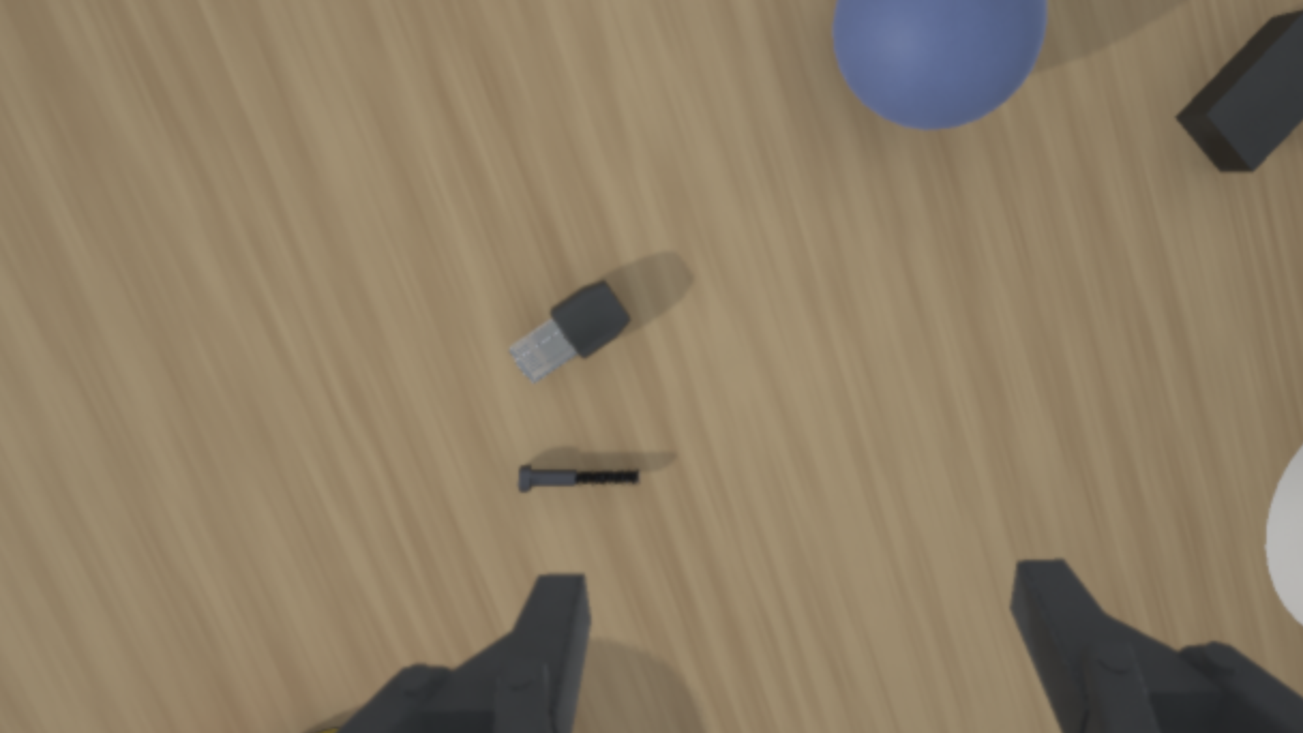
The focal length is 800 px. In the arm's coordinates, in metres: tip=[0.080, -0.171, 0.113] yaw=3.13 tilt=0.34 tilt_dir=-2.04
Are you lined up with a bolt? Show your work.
Bolt: at (571, 476)
Spot straight below the gripper: (713, 415)
Gap right in the image ~ -0.042 m
Gap up in the image ~ -0.013 m
Image right, in the arm's axes = (cos(yaw), sin(yaw)) = (cos(3.13), sin(3.13)) = (-1.000, 0.012)
Image up, in the arm's axes = (-sin(yaw), cos(yaw)) = (-0.012, -1.000)
Move = gap right * image right + gap up * image up = -0.042 * (-1.000, 0.012) + (-0.013) * (-0.012, -1.000) = (0.042, 0.012) m
New position = tip + move = (0.080, -0.171) + (0.042, 0.012) = (0.122, -0.159) m
Distance to move = sqrt(0.042**2 + 0.012**2) = 0.044 m
Lined up (within 0.02 m)? 0.044 >= 0.02, so no
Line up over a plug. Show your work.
Plug: at (573, 331)
Spot straight below the gripper: (713, 415)
Gap right in the image ~ -0.039 m
Gap up in the image ~ 0.031 m
Image right, in the arm's axes = (cos(yaw), sin(yaw)) = (cos(3.13), sin(3.13)) = (-1.000, 0.012)
Image up, in the arm's axes = (-sin(yaw), cos(yaw)) = (-0.012, -1.000)
Move = gap right * image right + gap up * image up = -0.039 * (-1.000, 0.012) + 0.031 * (-0.012, -1.000) = (0.039, -0.031) m
New position = tip + move = (0.080, -0.171) + (0.039, -0.031) = (0.119, -0.202) m
Distance to move = sqrt(0.039**2 + (-0.031)**2) = 0.050 m
Lined up already (within 0.02 m)? 0.050 >= 0.02, so no
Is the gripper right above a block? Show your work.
Block: at (1265, 91)
Spot straight below the gripper: (713, 415)
Gap right in the image ~ 0.167 m
Gap up in the image ~ 0.090 m
Image right, in the arm's axes = (cos(yaw), sin(yaw)) = (cos(3.13), sin(3.13)) = (-1.000, 0.012)
Image up, in the arm's axes = (-sin(yaw), cos(yaw)) = (-0.012, -1.000)
Move = gap right * image right + gap up * image up = 0.167 * (-1.000, 0.012) + 0.090 * (-0.012, -1.000) = (-0.168, -0.088) m
New position = tip + move = (0.080, -0.171) + (-0.168, -0.088) = (-0.088, -0.259) m
Distance to move = sqrt((-0.168)**2 + (-0.088)**2) = 0.190 m
Lined up (within 0.02 m)? 0.190 >= 0.02, so no
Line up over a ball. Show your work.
Ball: at (939, 22)
Spot straight below the gripper: (713, 415)
Gap right in the image ~ 0.049 m
Gap up in the image ~ 0.104 m
Image right, in the arm's axes = (cos(yaw), sin(yaw)) = (cos(3.13), sin(3.13)) = (-1.000, 0.012)
Image up, in the arm's axes = (-sin(yaw), cos(yaw)) = (-0.012, -1.000)
Move = gap right * image right + gap up * image up = 0.049 * (-1.000, 0.012) + 0.104 * (-0.012, -1.000) = (-0.050, -0.103) m
New position = tip + move = (0.080, -0.171) + (-0.050, -0.103) = (0.030, -0.274) m
Distance to move = sqrt((-0.050)**2 + (-0.103)**2) = 0.114 m
Lined up already (within 0.02 m)? 0.114 >= 0.02, so no
